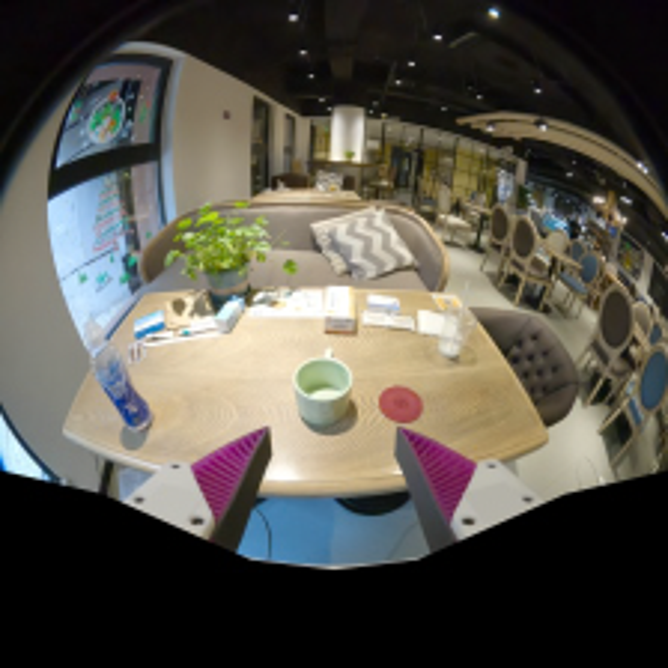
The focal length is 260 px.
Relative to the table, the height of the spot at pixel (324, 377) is 0.038 meters.
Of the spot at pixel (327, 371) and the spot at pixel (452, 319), the spot at pixel (327, 371) is lower.
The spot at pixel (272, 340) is 0.000 meters above the table.
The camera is 0.411 meters above the table.
